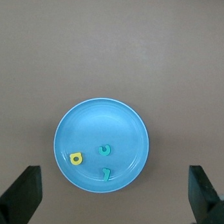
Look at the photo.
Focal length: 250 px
Measured along the approach axis, the fingertips are short of the blue plate located at x=117, y=125 by 14.6 in.
